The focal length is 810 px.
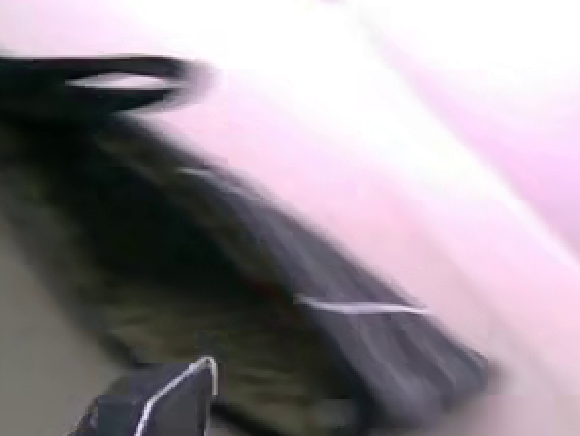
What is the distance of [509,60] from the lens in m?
0.418

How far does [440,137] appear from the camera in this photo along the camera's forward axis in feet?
1.162

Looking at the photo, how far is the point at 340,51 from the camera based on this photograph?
39.8 centimetres

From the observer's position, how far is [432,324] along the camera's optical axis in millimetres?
249

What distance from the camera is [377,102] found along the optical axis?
1.204ft

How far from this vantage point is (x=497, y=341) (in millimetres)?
263

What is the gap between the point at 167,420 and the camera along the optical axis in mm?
81

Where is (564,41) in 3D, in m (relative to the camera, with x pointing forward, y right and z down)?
(0.444, 0.152, -0.097)

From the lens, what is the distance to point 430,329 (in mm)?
247

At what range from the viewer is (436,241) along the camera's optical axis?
0.300 meters
